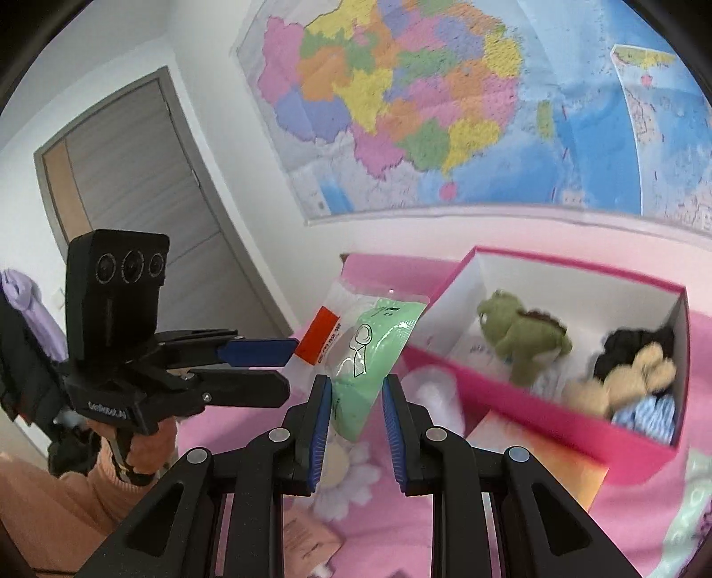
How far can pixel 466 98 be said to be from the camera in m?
0.241

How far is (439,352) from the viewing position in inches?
12.78

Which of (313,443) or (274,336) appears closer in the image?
(313,443)

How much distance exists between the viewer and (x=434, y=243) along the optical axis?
45.7 centimetres

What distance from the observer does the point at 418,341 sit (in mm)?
297

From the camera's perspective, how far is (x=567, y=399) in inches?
7.15

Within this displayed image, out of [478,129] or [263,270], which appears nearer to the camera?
[478,129]

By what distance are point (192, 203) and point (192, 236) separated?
17.5 centimetres

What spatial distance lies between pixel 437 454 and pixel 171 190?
1.542 metres

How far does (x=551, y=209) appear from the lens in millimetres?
256

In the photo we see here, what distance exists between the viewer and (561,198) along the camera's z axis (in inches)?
9.28

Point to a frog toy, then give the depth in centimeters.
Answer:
(518, 338), 24.8 centimeters

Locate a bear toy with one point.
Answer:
[632, 378]

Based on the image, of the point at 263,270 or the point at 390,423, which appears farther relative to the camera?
the point at 263,270

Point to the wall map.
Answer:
[445,111]

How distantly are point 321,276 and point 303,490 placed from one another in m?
0.911

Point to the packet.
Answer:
[356, 369]

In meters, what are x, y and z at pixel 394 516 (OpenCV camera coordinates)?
(0.035, 0.192, 0.204)

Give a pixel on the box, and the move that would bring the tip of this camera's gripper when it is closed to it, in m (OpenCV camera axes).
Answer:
[525,405], offset (0.124, 0.033, 0.040)

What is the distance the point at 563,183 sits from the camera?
0.223m

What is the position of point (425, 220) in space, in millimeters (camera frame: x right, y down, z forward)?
(115, -155, 437)

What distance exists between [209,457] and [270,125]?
31.40 inches
